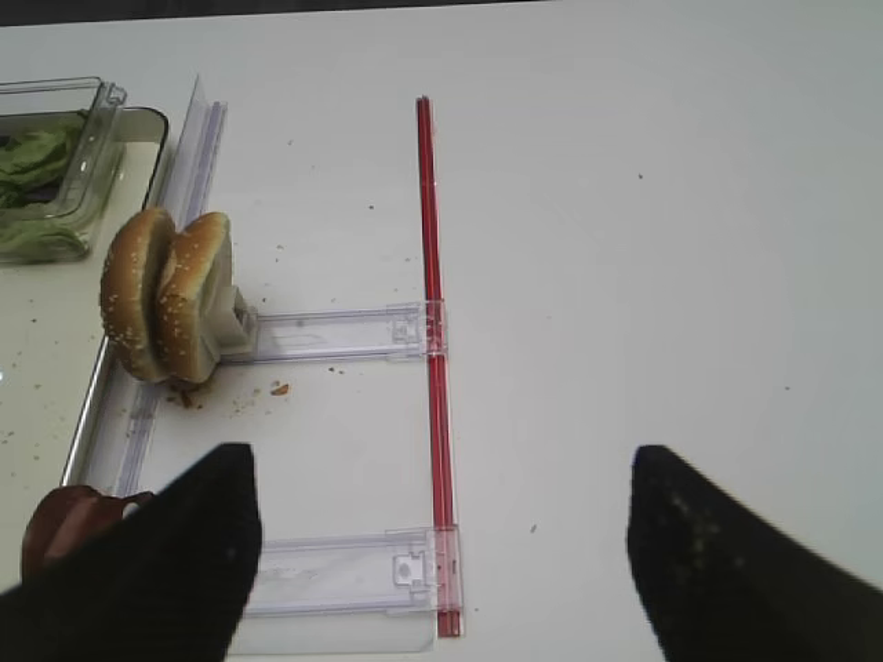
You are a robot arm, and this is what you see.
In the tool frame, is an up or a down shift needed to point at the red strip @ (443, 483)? down
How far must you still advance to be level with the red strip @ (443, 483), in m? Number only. 0.196
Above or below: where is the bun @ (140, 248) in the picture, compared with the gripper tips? above
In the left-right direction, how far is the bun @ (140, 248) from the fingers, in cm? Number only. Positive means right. -14.5
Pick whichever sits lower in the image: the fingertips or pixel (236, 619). pixel (236, 619)
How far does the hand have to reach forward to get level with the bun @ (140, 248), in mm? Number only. 216
